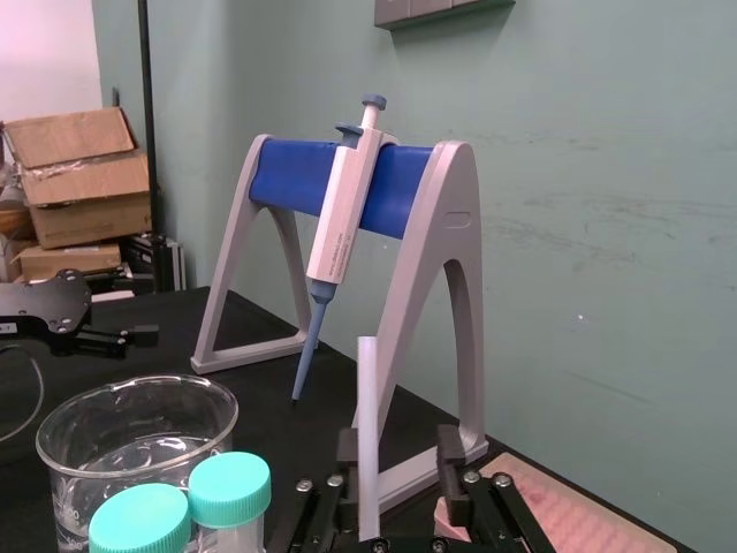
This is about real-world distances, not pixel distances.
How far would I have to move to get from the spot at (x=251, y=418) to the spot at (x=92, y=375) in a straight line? 20.4cm.
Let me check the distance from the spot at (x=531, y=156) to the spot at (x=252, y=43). 84.5cm.
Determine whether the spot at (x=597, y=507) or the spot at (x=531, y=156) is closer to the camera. The spot at (x=597, y=507).
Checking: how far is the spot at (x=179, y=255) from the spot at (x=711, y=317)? 156.6cm.
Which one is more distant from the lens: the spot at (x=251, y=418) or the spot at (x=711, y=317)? The spot at (x=711, y=317).
